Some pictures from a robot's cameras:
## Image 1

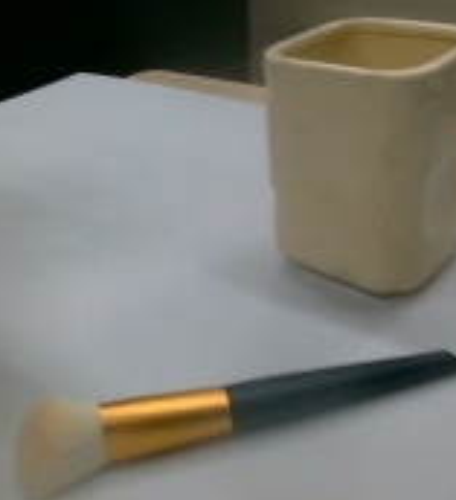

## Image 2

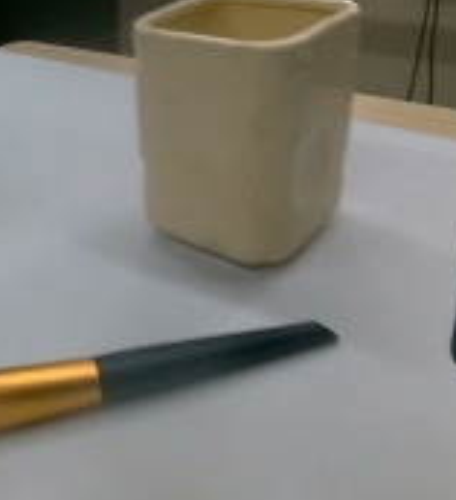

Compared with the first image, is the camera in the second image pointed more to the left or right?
right
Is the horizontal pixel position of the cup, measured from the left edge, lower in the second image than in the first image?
yes
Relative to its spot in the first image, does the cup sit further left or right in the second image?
left
